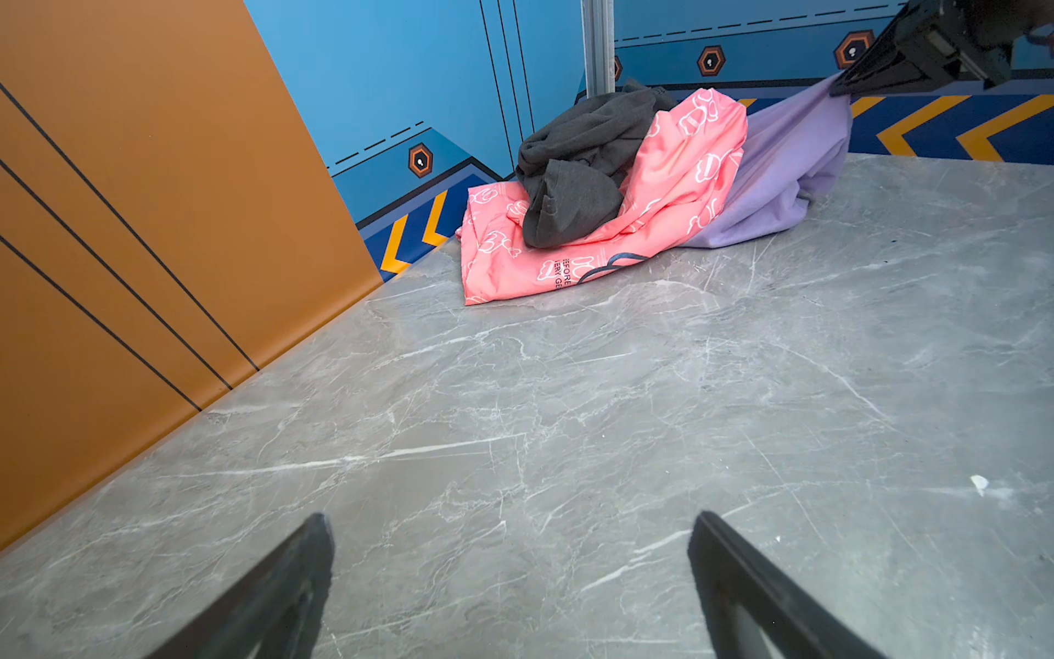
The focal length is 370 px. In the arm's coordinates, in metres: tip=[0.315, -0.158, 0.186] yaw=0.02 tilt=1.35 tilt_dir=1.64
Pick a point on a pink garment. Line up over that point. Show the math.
Pink garment: pixel (678, 182)
Spot straight below the gripper: below the picture
Error right in the picture ≈ 0.167 m
Error up in the picture ≈ 0.356 m
Picture right, in the arm's axes = (cos(yaw), sin(yaw)) = (cos(0.02), sin(0.02)) = (1.000, 0.020)
Picture up, in the arm's axes = (-sin(yaw), cos(yaw)) = (-0.020, 1.000)
Move = error right × picture right + error up × picture up = 0.167 × (1.000, 0.020) + 0.356 × (-0.020, 1.000) = (0.160, 0.359) m
Target = tip + move = (0.315, -0.158) + (0.160, 0.359) = (0.475, 0.201) m
Length of the move = √(0.160² + 0.359²) = 0.393 m
Lined up before the move (within 0.02 m)? 0.393 ≥ 0.02, so no
